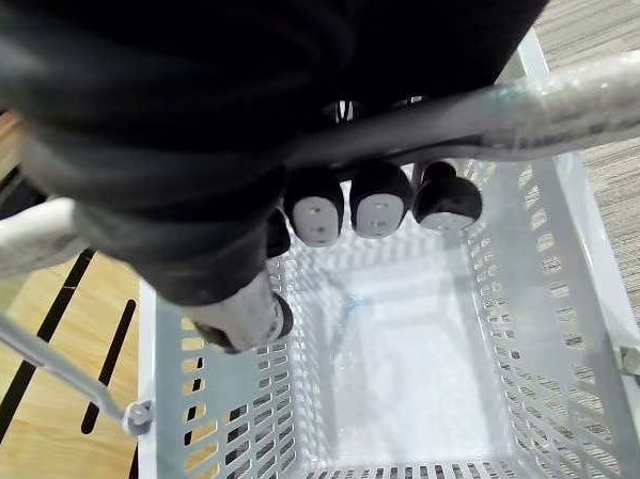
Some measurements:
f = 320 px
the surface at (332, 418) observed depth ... 0.324 m
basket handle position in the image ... (588, 94)
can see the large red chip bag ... N
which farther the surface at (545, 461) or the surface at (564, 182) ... the surface at (545, 461)
